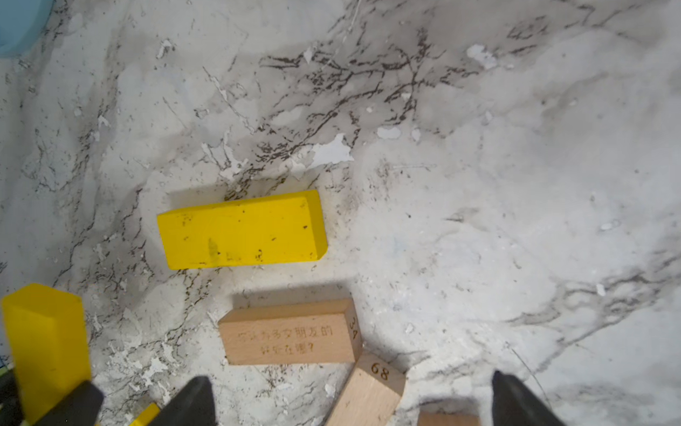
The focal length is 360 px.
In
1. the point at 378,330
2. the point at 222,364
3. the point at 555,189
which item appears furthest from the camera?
the point at 222,364

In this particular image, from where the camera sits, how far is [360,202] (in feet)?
0.57

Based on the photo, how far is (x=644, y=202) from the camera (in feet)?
0.45

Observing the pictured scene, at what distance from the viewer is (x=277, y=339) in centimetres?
19.1

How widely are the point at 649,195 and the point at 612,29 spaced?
59 millimetres

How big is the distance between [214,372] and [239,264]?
0.09 m

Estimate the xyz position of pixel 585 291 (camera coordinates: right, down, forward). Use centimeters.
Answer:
(10.2, 3.0, 15.1)

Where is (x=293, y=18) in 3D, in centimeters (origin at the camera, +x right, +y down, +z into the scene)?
(-2.2, -8.4, 16.3)

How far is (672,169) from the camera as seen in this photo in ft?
0.43

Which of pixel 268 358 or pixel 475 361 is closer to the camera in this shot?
pixel 475 361

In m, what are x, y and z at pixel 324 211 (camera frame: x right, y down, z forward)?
(-0.008, -0.001, 0.181)

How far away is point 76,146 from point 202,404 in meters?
0.20

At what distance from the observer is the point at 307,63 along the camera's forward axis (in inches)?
6.53

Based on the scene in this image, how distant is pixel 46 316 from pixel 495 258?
0.19 meters

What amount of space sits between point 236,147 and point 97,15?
0.11m

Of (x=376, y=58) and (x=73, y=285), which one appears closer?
(x=376, y=58)

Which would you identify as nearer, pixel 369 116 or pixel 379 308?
pixel 369 116

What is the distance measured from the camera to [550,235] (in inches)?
5.92

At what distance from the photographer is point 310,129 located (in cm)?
17.3

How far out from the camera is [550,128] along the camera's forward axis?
0.462 feet

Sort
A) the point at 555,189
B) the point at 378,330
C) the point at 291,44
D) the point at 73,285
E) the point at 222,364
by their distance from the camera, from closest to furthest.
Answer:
the point at 555,189 → the point at 291,44 → the point at 378,330 → the point at 222,364 → the point at 73,285

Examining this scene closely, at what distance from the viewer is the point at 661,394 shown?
15.1 centimetres

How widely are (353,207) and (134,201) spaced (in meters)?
0.14
